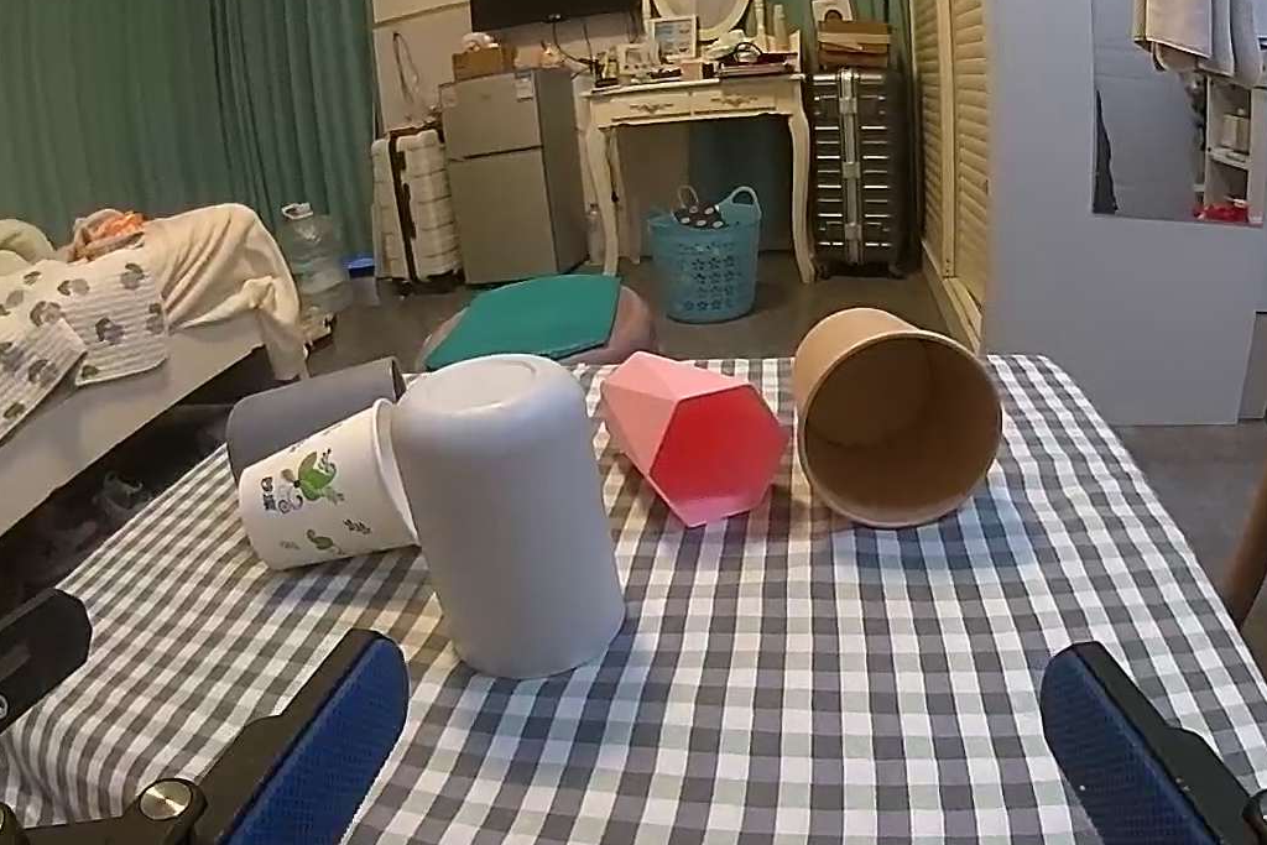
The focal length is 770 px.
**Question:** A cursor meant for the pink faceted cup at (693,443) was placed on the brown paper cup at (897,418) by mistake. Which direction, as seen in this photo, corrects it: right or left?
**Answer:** Left

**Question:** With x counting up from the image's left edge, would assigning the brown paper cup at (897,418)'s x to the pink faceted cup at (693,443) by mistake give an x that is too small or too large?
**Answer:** Too large

